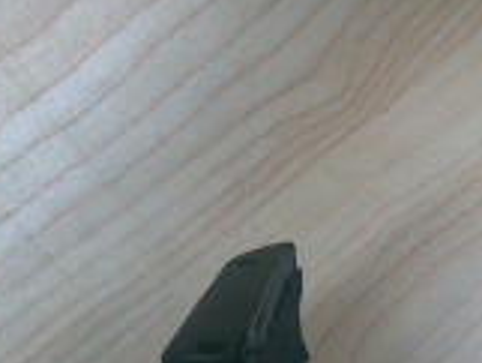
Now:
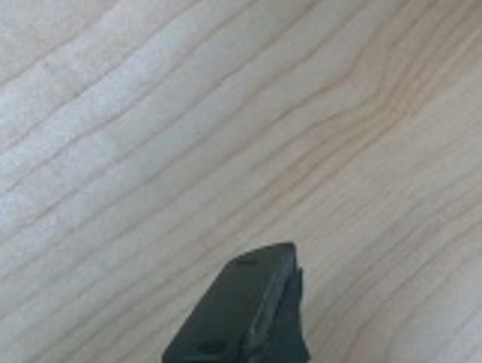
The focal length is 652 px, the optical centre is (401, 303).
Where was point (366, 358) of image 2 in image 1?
out of view
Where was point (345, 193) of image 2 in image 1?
[311, 195]
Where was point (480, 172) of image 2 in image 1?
[453, 171]
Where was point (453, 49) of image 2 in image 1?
[426, 42]
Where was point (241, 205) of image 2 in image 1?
[202, 208]
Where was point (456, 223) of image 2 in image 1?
[427, 224]
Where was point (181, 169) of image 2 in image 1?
[141, 172]
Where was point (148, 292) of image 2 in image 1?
[107, 298]
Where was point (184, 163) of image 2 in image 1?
[144, 166]
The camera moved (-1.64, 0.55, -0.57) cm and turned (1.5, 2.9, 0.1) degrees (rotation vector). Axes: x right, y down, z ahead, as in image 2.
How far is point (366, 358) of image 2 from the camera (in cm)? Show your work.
Match in image 1: out of view, so can't triangulate
Depth by eye ≈ 16.3 cm
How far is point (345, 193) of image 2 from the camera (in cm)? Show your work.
Match in image 1: (311, 195)
Lens distortion: small
With the camera's turn undone = (311, 195) rotated by (-1.5, -2.9, -0.1) degrees = (277, 212)
Disparity in x = 277 − 345 = -68 px
Pixels from centre = 277 − 401 = -124 px
Depth = (focal length × move right − pixels from centre × move ahead) / disparity = (652 × (-1.64) − (-124) × (-0.57)) / (-68) = (-1069.28 − 70.68) / (-68) = -1139.96 / (-68) = 16.8 cm
